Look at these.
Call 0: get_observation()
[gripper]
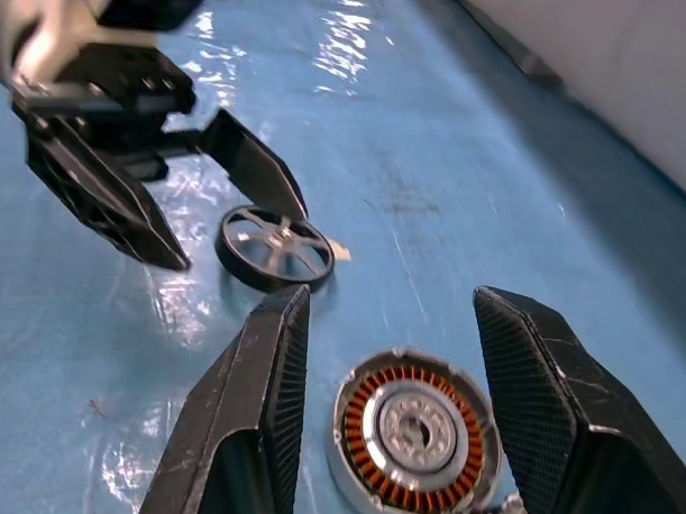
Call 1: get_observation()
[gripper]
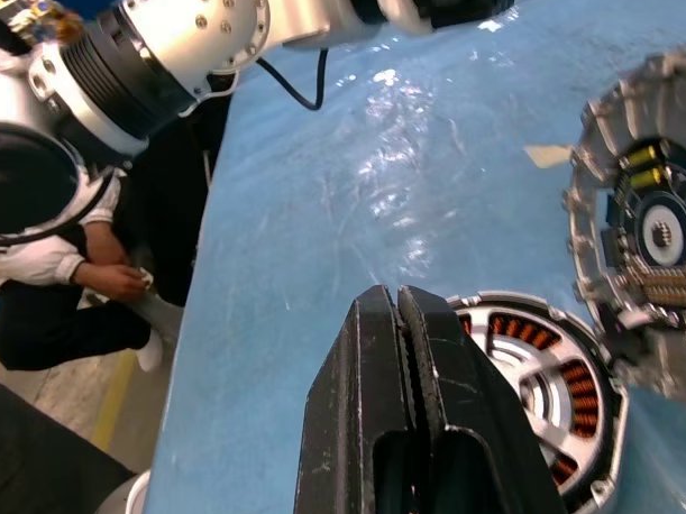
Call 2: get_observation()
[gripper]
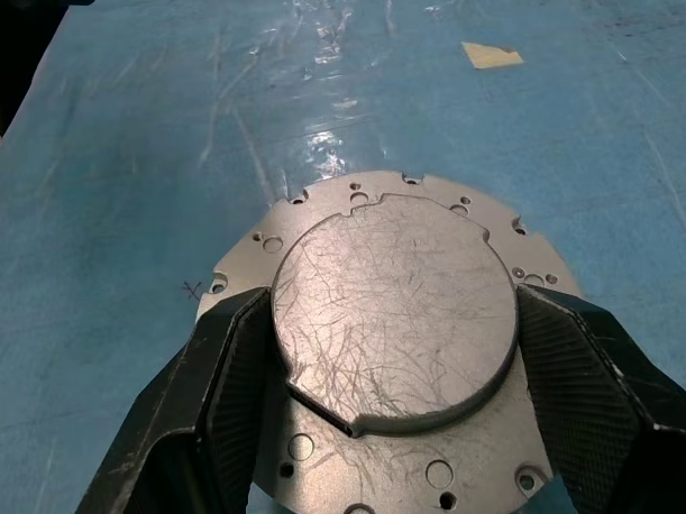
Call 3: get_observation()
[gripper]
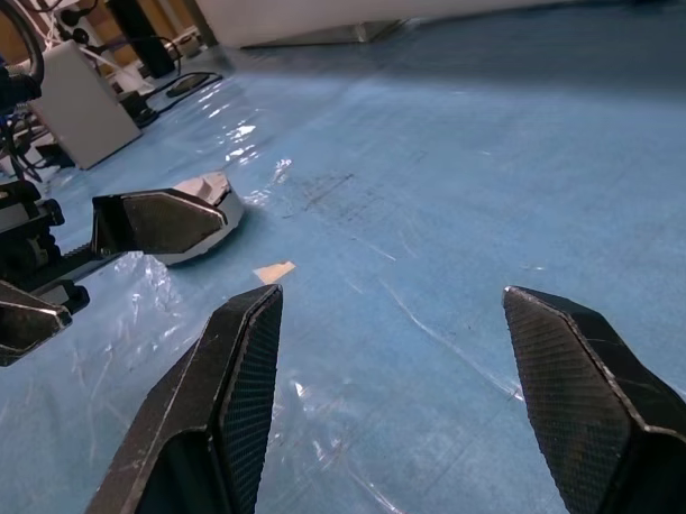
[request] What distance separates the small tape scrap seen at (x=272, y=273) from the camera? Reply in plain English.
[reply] Looks like 318 mm.
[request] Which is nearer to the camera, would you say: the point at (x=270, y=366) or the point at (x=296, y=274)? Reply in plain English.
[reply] Going with the point at (x=270, y=366).
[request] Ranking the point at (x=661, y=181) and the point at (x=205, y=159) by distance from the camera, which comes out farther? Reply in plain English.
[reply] It would be the point at (x=205, y=159).
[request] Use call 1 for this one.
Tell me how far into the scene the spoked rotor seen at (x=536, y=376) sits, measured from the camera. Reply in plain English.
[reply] I'd estimate 156 mm.
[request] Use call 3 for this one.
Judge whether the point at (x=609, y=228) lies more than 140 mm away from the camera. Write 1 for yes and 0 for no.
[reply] 1
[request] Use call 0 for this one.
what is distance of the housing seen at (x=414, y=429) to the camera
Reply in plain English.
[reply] Roughly 229 mm from the viewpoint.
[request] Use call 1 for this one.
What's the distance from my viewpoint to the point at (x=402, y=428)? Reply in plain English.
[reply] Estimated at 59 mm.
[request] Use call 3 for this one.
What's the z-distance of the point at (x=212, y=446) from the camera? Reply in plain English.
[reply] Approximately 61 mm.
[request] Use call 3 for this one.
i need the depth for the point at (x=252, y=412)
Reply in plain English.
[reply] It's roughly 74 mm from the lens.
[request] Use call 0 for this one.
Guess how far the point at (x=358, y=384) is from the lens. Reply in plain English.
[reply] Approximately 241 mm.
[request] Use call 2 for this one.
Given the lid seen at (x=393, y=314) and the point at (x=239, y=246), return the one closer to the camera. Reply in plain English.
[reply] Pretty sure it's the lid seen at (x=393, y=314).
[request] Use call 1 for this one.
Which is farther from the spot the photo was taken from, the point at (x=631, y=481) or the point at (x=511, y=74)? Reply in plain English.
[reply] The point at (x=511, y=74), it's more distant.
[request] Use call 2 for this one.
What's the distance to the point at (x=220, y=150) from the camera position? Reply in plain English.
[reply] Close to 207 mm.
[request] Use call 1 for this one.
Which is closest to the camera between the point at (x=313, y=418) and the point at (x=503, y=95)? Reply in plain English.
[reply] I'd say the point at (x=313, y=418).
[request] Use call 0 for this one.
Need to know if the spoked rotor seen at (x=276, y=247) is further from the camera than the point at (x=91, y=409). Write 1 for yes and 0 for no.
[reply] 1
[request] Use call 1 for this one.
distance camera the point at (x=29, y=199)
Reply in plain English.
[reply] It's about 237 mm away.
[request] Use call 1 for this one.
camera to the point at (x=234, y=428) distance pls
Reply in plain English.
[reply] 229 mm from the camera.
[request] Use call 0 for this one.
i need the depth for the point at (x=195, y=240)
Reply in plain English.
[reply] About 323 mm.
